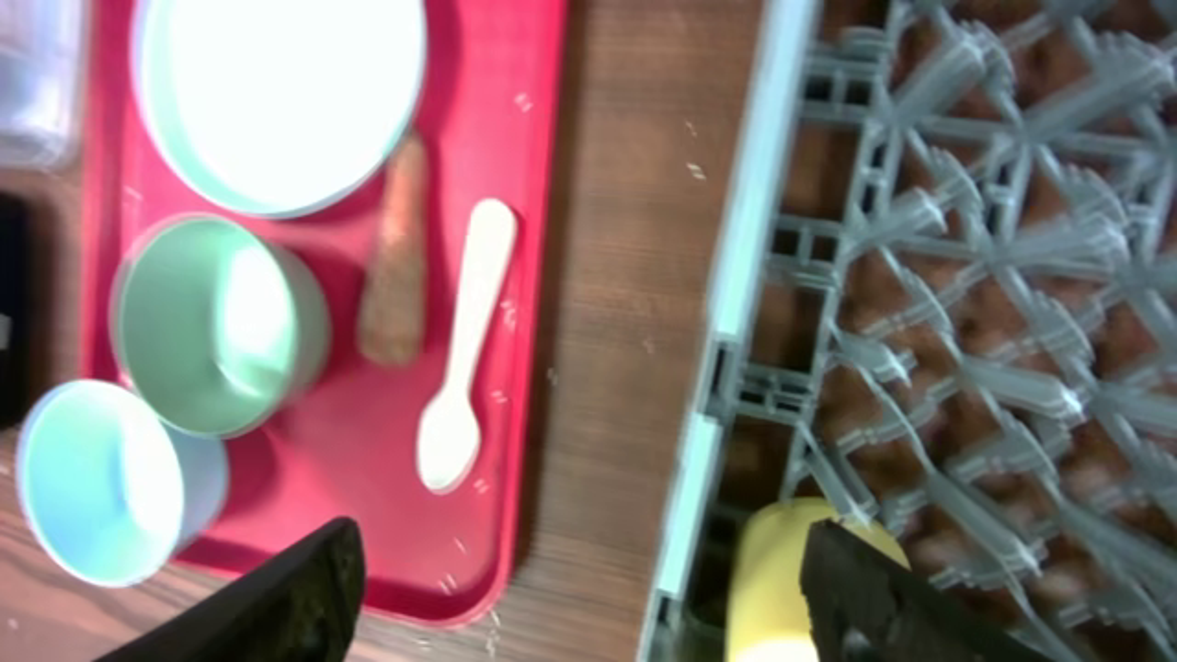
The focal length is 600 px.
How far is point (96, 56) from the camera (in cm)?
37.2
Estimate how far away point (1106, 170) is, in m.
0.250
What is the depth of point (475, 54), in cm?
32.2
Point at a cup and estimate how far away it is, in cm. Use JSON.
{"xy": [223, 322], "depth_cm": 36.6}
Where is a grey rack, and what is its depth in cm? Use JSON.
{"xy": [819, 81], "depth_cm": 27.3}
